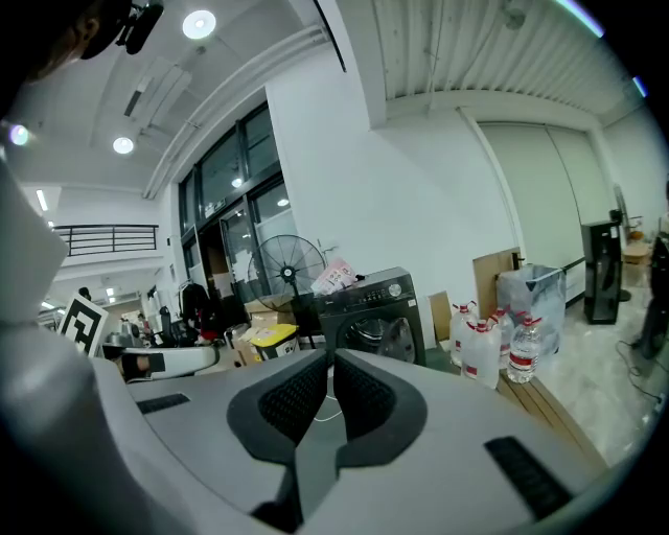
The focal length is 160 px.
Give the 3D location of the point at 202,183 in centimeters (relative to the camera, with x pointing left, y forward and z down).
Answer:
(308.0, 281.3, -206.9)

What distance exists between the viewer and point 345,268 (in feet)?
3.283

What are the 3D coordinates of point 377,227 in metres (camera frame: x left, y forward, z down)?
(-0.446, 1.489, -0.428)

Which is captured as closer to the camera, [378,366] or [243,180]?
[378,366]

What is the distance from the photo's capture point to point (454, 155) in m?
1.169

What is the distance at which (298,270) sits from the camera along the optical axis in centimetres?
157.1

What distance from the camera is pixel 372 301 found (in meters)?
0.838

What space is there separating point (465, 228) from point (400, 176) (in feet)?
2.678

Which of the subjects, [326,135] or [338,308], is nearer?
[338,308]

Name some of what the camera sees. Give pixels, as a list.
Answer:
- door (397, 336)

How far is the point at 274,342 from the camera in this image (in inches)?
47.27

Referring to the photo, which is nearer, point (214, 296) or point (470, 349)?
point (470, 349)

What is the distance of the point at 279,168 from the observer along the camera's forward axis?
1.995m

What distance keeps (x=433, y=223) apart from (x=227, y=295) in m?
3.626

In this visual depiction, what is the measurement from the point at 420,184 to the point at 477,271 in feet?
3.322

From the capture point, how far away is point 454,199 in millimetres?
1233

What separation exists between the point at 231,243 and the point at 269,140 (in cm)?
194.1

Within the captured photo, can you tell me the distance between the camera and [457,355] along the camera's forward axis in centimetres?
99.9
